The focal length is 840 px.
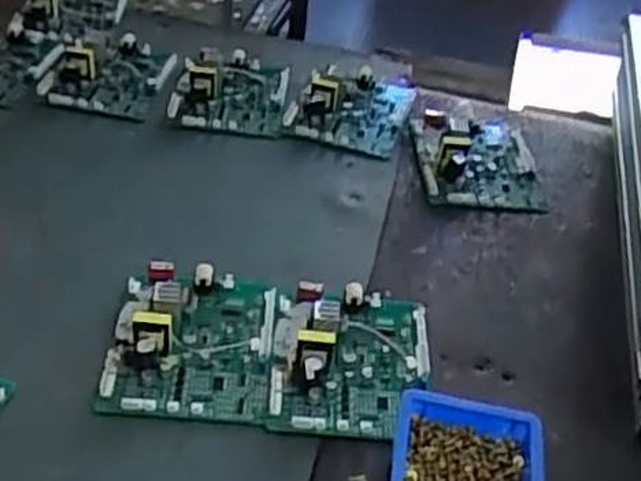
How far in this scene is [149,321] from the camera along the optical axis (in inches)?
24.59

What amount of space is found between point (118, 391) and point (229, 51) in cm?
47.1

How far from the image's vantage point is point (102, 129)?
890 mm

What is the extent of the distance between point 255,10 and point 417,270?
103.9cm

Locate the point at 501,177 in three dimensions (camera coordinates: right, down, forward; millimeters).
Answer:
(194, -67, 901)

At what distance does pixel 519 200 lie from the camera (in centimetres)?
88.6

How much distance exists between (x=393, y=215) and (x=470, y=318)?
5.37 inches

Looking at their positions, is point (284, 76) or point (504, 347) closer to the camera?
point (504, 347)

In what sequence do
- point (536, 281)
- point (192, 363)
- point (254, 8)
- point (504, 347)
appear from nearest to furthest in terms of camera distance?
point (192, 363) → point (504, 347) → point (536, 281) → point (254, 8)

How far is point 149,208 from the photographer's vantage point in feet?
2.801

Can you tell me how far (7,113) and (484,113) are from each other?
540 mm

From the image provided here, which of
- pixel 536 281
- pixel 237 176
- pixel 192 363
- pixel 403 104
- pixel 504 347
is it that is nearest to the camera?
pixel 192 363

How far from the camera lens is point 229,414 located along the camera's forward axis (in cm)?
61.8

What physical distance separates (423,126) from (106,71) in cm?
35.5

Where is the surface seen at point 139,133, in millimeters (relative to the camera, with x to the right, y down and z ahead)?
(-192, -113, 890)

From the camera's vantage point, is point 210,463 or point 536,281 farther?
point 536,281

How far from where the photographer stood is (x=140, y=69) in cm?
93.9

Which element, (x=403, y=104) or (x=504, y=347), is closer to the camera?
(x=504, y=347)

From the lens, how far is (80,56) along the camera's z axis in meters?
0.887

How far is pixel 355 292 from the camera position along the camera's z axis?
27.53 inches

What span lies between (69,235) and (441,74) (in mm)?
1471

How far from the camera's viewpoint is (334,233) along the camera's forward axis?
30.93 inches

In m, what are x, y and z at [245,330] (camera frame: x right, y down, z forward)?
(-0.060, 0.072, 0.673)
